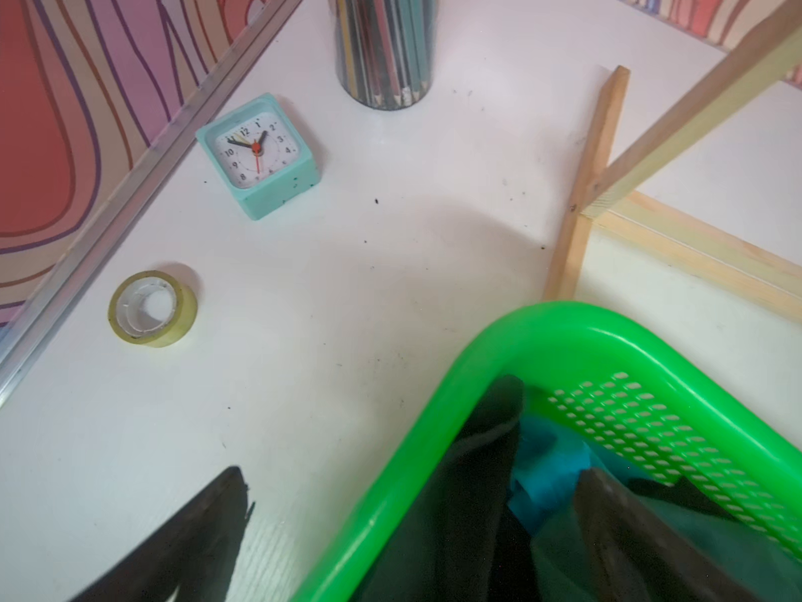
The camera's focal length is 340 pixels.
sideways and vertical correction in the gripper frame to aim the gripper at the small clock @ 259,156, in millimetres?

Move 102 mm left and 64 mm up.

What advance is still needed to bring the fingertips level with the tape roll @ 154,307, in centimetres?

13.2 cm from the fingertips.

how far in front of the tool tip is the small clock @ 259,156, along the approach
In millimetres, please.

184 mm along the approach axis.

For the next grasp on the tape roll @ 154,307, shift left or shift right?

Pretty sure it's left.

